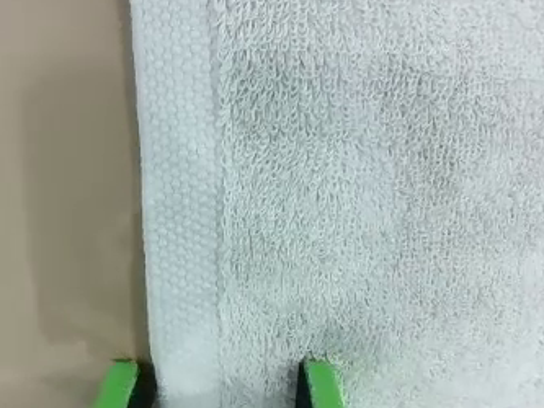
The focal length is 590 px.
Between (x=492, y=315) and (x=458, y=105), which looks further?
(x=492, y=315)

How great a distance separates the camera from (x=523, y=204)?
0.149 m

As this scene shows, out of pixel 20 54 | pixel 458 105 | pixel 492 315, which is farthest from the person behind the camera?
pixel 492 315

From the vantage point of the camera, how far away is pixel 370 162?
13.7 centimetres

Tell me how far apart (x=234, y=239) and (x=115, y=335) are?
39 millimetres

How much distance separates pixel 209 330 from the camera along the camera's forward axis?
5.68 inches

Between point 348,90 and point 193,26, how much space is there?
0.037m

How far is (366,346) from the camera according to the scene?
154 millimetres

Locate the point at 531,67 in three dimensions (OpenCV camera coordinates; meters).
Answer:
(0.066, -0.035, 0.137)

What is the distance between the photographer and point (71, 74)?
12.0cm

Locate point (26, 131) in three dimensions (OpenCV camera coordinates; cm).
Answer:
(-5.3, -1.7, 12.2)

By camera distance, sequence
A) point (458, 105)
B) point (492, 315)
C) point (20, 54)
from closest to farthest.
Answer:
point (20, 54) → point (458, 105) → point (492, 315)

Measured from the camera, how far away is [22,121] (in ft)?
0.396

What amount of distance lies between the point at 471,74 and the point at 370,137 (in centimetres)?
3.0

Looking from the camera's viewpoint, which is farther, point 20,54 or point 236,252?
point 236,252

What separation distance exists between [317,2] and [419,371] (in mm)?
102

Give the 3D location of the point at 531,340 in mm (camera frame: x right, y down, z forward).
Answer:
(79, 39, 164)

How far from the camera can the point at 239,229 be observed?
0.451ft

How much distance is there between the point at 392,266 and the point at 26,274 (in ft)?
0.296

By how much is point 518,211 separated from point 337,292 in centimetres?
5.4

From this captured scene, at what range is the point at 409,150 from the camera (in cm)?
13.9

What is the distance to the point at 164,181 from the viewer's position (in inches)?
5.15

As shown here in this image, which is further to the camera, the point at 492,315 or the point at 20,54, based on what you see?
the point at 492,315
